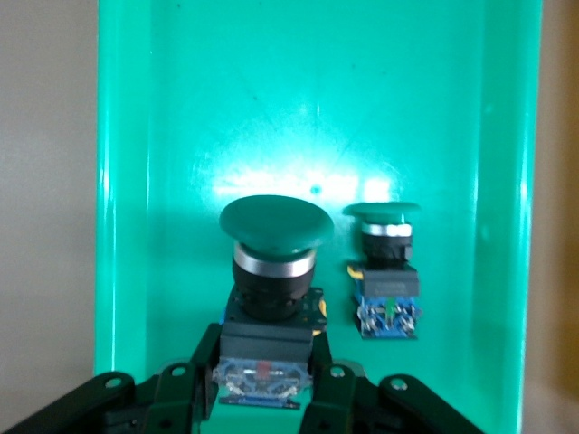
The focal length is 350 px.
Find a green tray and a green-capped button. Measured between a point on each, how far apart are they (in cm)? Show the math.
Green tray: at (335, 104), depth ~ 22.4 cm
Green-capped button: at (278, 226), depth ~ 12.3 cm
Offset across the image ~ 8.2 cm
Depth offset = 22.4 - 12.3 = 10.1 cm
Total distance = sqrt(offset across the image**2 + depth offset**2) = sqrt(8.2**2 + 10.1**2) = 13.0 cm
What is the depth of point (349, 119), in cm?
22.4
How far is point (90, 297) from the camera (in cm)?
22.1
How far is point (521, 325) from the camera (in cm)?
20.6
